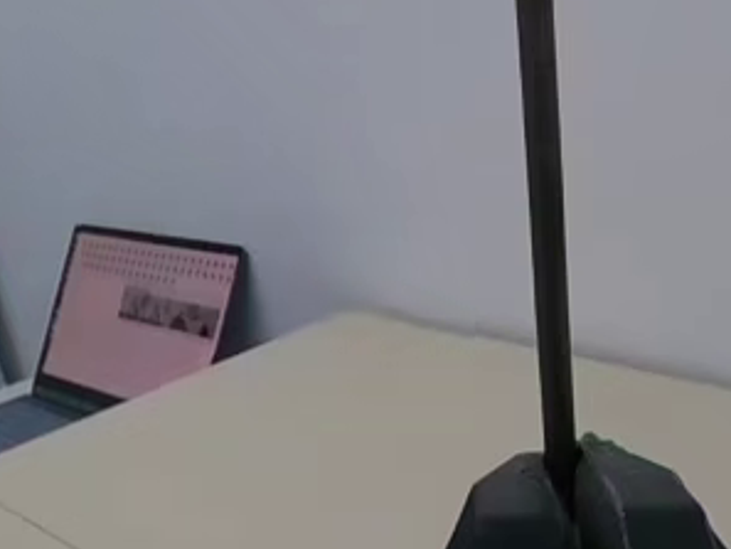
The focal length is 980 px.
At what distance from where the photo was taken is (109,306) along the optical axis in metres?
1.294

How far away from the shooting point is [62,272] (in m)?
1.394

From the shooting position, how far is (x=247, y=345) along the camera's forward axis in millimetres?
1166

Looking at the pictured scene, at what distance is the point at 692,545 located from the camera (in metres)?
0.071

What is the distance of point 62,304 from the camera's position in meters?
1.378

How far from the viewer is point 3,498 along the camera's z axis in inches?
27.83

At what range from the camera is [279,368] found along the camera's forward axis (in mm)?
862

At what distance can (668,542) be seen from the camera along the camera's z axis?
0.071 meters

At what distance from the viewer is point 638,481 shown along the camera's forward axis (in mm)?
81
